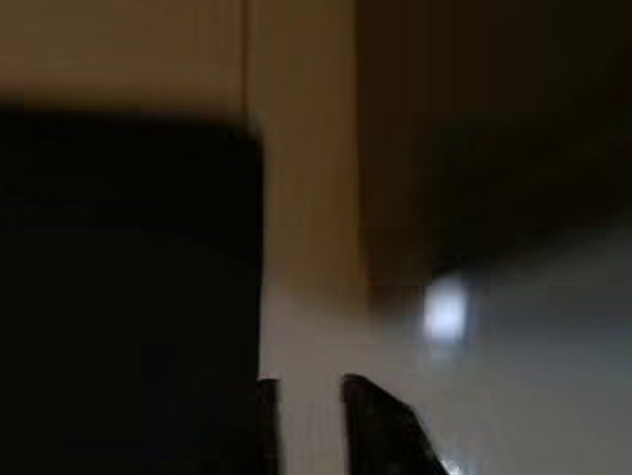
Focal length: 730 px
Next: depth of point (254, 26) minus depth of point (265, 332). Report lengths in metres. ~0.110m
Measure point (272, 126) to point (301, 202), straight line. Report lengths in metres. ~0.087m
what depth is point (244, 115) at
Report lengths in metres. ~0.751m
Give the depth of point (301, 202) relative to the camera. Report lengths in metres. ~0.729m
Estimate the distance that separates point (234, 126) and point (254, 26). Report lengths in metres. ~0.119m
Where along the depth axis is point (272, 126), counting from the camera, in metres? ~0.754m
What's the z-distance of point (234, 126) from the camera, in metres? ~0.747m
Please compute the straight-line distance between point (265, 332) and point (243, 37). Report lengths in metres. ~0.313m
